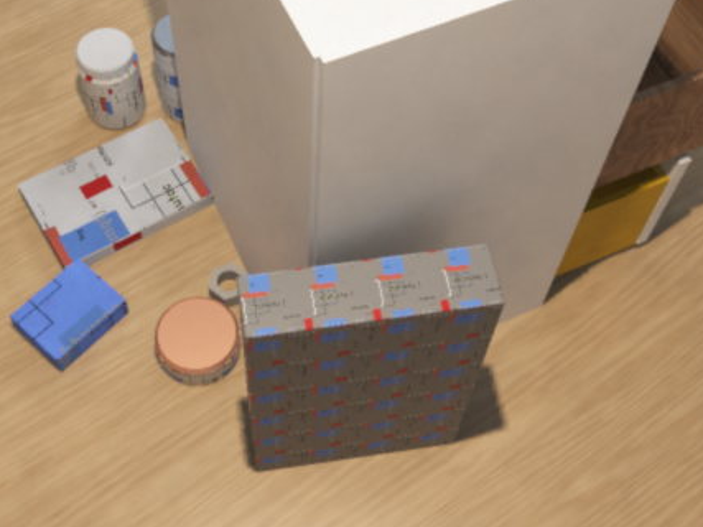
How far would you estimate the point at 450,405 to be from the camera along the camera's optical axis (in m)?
0.960

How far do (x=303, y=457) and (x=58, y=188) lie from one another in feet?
1.322

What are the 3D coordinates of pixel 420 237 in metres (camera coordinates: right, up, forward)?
(0.055, 0.021, 0.868)

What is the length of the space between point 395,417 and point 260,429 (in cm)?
12.2

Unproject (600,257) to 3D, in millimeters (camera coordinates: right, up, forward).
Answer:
(262, 6, 1148)

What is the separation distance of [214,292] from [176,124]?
9.27 inches

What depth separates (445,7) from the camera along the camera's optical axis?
2.106 feet

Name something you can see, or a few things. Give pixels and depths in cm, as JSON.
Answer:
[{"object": "jar", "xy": [111, 78], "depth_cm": 114.0}, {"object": "nut", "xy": [221, 277], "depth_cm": 111.7}]

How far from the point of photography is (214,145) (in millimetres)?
1039

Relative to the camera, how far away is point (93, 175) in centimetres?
116.1

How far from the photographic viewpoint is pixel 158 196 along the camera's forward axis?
3.779ft

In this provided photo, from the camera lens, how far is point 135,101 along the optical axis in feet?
3.902

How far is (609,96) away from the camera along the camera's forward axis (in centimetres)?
80.8

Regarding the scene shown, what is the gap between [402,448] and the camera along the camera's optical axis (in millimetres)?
1040
